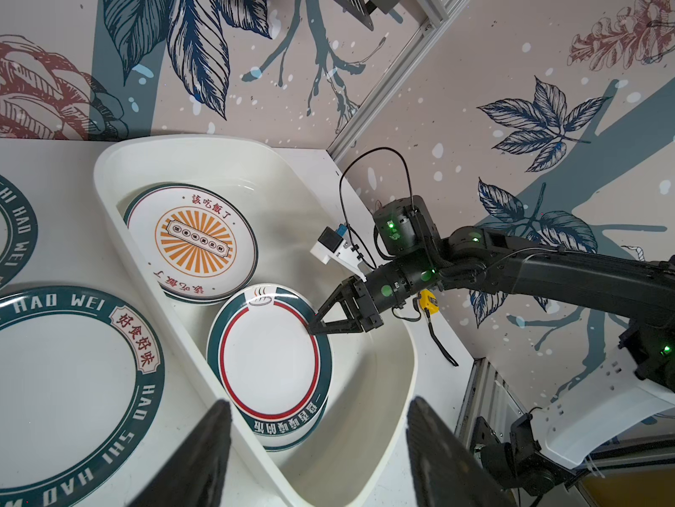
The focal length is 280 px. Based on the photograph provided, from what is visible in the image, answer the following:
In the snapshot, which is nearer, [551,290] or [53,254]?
[53,254]

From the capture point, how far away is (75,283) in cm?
29.0

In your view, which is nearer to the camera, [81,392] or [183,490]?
[183,490]

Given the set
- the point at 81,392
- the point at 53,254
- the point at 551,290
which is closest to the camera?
the point at 81,392

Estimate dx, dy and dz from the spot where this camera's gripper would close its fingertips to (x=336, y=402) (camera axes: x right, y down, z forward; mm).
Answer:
(3, 161, 337)

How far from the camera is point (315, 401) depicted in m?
0.389

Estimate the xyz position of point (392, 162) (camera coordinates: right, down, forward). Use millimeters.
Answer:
(158, -249, 845)

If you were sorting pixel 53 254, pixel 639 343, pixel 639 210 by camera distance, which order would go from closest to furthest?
pixel 53 254 < pixel 639 343 < pixel 639 210

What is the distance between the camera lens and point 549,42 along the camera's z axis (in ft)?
1.976

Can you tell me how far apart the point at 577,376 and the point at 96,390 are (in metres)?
0.939

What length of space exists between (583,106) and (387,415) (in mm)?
670

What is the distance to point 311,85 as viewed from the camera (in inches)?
25.17

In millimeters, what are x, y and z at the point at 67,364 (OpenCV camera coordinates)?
(-258, 99, 255)

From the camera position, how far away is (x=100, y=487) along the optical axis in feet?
0.767

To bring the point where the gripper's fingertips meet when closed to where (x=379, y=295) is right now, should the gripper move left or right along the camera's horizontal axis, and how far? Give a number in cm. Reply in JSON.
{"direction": "right", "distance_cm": 6.3}

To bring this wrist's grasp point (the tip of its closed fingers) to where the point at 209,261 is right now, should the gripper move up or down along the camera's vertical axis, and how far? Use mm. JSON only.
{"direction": "up", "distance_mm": 38}

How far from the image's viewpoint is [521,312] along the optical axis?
0.759 metres

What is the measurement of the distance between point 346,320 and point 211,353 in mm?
184

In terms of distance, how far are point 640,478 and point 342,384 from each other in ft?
2.383

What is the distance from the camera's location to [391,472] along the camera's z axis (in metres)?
0.440

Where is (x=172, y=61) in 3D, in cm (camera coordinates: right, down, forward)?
(-24.6, -26.7, 40.1)

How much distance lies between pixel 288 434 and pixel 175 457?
32.6 centimetres

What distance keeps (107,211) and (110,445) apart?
0.663 feet

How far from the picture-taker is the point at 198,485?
0.070m

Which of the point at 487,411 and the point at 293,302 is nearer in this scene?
the point at 293,302

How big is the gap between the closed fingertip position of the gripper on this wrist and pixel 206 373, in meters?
0.197

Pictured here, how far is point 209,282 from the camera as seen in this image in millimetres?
377
